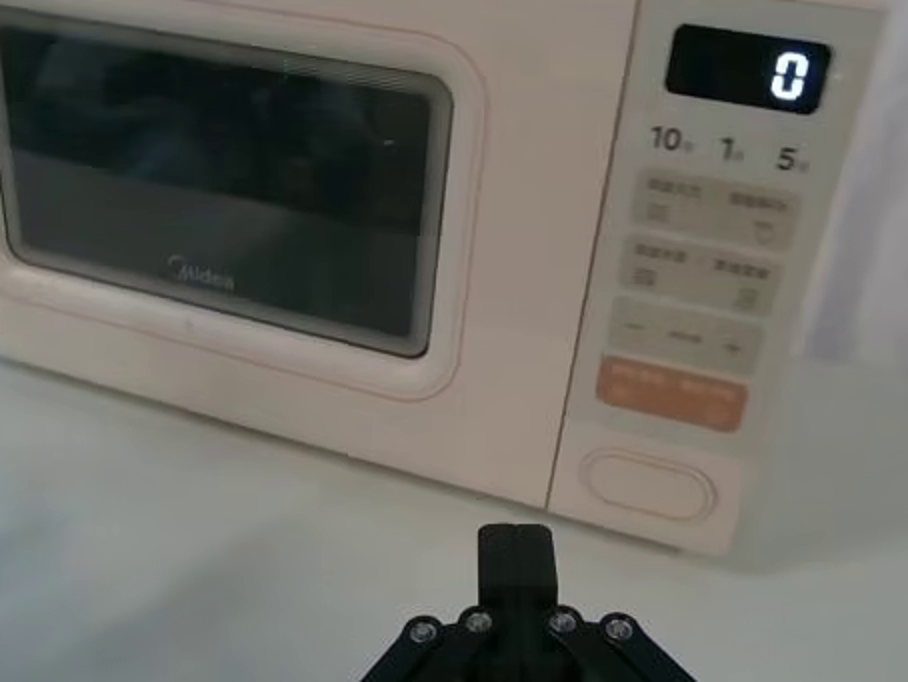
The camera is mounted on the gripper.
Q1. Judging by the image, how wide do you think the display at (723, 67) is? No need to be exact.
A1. 2 centimetres

